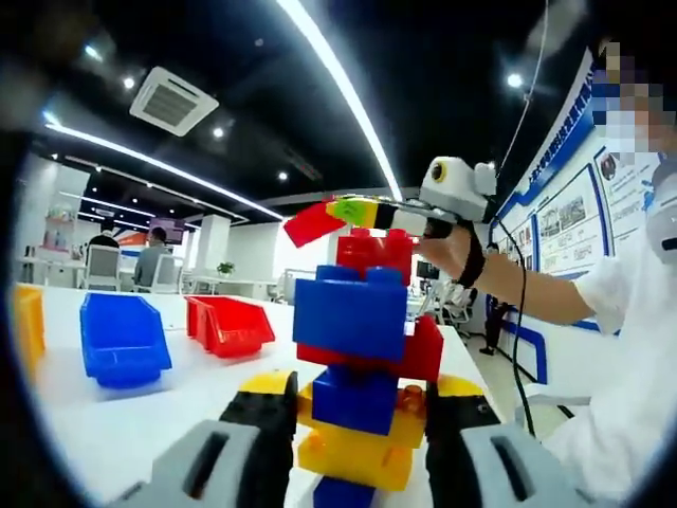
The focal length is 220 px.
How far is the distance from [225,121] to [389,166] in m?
2.397

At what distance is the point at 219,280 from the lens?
3653mm

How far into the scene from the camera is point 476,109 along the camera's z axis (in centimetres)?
175.8

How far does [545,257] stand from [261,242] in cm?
592.0

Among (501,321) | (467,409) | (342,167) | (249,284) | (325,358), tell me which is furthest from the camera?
(249,284)

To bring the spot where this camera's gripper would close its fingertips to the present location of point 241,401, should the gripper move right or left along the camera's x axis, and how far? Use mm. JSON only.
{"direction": "left", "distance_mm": 42}

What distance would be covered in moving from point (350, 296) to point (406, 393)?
0.174 ft

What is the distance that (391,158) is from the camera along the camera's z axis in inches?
123.17

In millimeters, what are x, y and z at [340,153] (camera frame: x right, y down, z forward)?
(-211, -1843, 3127)

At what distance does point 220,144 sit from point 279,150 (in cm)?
99.4

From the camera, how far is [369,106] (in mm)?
2052

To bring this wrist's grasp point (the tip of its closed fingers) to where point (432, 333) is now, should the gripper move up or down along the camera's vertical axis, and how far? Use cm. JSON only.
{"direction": "up", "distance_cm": 2.6}

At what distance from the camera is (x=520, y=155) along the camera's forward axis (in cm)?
224.0

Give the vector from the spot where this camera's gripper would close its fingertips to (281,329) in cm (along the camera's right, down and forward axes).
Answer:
(-18.2, 9.6, 42.0)

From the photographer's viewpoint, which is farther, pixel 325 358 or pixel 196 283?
pixel 196 283

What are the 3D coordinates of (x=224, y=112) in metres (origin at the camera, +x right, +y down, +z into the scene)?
(-1.624, -2.015, 1.919)

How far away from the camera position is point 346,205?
0.196m

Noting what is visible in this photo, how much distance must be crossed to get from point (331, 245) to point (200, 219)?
418.3 centimetres

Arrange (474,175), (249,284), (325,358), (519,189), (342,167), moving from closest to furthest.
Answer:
(325,358)
(474,175)
(519,189)
(342,167)
(249,284)

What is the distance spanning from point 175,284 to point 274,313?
6.745 feet

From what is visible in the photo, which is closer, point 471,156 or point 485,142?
point 485,142

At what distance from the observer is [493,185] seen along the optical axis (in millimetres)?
203

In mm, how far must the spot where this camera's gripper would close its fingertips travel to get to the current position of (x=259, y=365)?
233

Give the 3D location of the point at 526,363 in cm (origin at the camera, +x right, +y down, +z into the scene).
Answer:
(198.9, 104.5, 184.8)

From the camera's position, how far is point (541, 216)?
192.2 cm

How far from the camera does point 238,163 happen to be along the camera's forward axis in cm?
322.8
